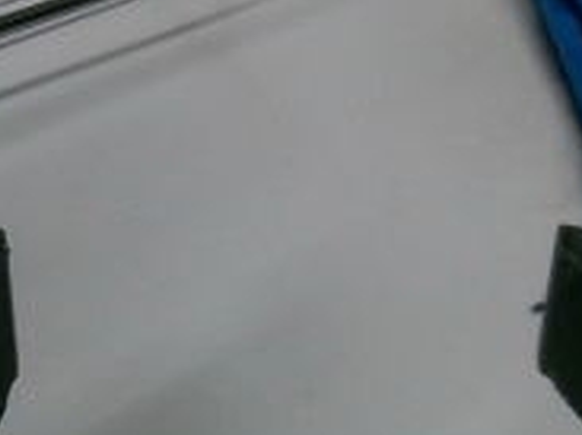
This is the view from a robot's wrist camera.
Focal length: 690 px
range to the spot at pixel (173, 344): 154 millimeters
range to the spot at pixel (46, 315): 151 millimeters
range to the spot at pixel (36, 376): 142 millimeters
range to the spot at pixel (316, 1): 244 millimeters
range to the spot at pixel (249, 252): 173 millimeters
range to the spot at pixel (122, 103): 196 millimeters
